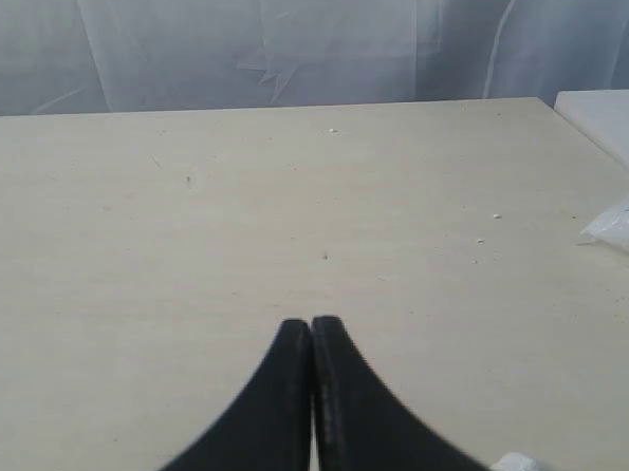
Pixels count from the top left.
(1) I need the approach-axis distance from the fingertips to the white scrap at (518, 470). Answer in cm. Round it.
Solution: Approx. 10 cm
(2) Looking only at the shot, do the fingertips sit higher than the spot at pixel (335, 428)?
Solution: Yes
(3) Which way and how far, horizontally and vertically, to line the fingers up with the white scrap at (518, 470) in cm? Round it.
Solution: Right by 11 cm / down by 14 cm
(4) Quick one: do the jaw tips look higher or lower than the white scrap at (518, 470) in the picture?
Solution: Higher
